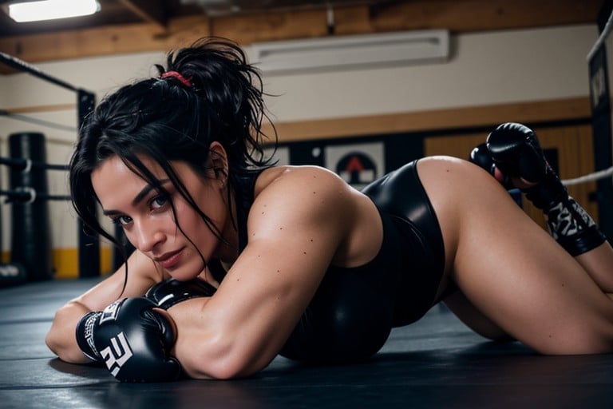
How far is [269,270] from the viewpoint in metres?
1.02

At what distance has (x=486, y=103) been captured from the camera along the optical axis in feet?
19.6

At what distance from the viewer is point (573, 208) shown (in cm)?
147

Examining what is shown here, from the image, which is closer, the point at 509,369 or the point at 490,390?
the point at 490,390

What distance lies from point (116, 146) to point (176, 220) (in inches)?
5.8

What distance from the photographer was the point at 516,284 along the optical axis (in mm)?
1251

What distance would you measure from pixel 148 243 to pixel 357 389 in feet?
1.29

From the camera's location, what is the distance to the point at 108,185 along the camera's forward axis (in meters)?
1.06

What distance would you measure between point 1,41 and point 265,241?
6543 millimetres

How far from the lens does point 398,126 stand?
19.9 feet

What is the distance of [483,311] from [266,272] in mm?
519

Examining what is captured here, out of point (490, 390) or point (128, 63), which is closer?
point (490, 390)

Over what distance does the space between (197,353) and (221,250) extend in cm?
24

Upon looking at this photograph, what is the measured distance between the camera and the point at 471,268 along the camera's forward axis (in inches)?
51.2

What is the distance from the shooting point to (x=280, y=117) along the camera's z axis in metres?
6.35

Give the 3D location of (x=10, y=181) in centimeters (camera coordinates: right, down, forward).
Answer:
(-257, -20, 591)

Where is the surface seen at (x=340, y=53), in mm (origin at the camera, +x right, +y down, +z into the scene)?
(306, -1363, 6133)

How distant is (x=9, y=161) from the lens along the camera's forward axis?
346cm

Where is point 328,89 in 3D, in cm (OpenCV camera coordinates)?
(20, -106, 625)

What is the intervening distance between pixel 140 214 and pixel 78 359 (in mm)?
470

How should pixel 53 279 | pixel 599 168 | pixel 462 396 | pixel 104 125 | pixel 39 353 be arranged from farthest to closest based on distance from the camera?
pixel 53 279
pixel 599 168
pixel 39 353
pixel 104 125
pixel 462 396

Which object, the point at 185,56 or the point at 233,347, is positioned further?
the point at 185,56

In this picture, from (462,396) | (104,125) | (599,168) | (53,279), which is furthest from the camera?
(53,279)
